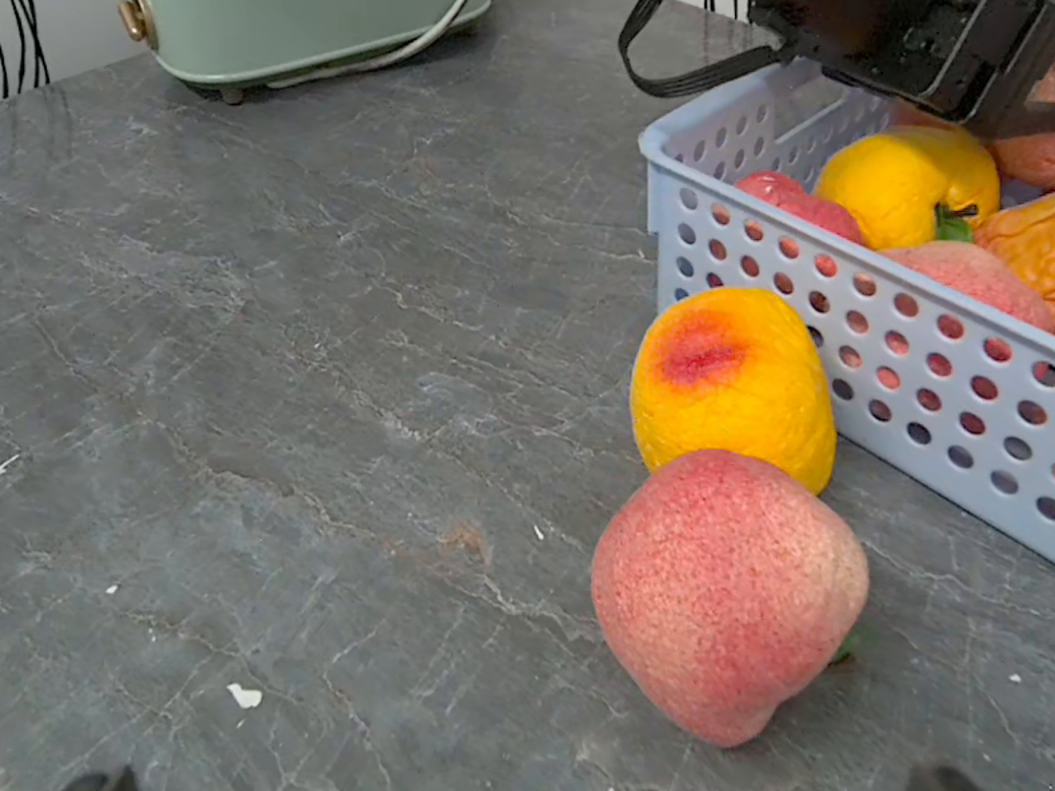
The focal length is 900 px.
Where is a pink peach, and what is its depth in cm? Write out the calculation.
Pixel: (728, 568)
Opposite edges: (637, 682), (810, 491)
Apparent size = √((810 − 637)² + (682 − 491)²) = 258 px
Physical size ≈ 6.4 cm
Distance = focal length × physical size / apparent size = 900 × 6.4 / 258 = 22.3 cm
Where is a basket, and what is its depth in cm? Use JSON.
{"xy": [1048, 458], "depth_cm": 27.1}
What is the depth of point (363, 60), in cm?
59.7
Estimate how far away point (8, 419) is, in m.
0.365
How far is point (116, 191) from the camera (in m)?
0.499
